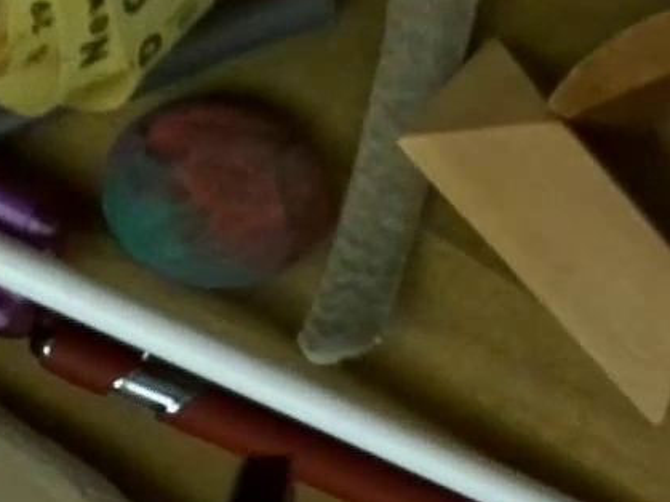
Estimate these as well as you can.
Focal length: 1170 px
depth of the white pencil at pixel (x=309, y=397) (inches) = 8.2
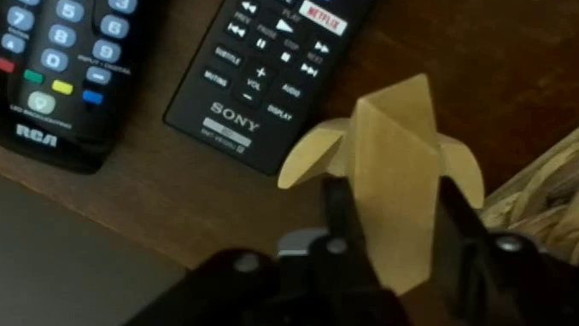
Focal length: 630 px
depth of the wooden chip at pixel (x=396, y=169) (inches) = 6.4
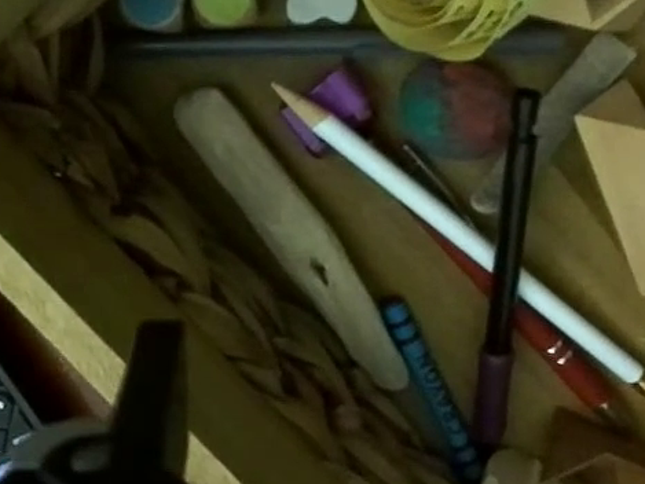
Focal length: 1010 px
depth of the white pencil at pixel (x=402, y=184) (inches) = 12.7
